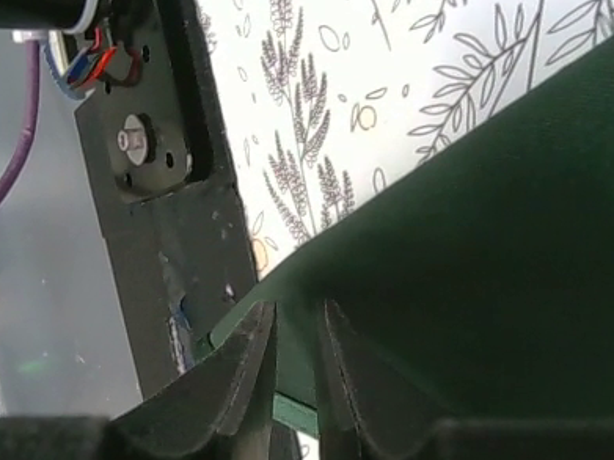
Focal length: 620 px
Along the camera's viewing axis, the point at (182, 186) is 9 inches out.
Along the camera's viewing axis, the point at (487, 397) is 6 inches out.
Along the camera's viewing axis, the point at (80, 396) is 15 inches out.
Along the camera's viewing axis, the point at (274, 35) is 7 inches out.
